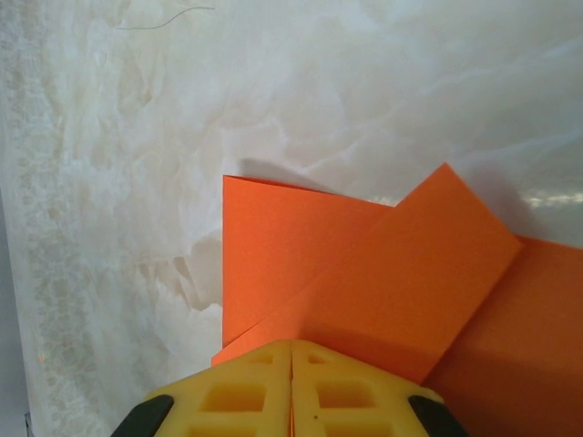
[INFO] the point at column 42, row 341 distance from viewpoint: 37cm
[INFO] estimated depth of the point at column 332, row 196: 8cm
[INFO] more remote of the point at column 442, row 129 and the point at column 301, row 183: The point at column 301, row 183
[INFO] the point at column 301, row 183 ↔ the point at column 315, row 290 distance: 3cm
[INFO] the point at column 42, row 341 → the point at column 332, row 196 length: 41cm
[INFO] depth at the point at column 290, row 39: 9cm
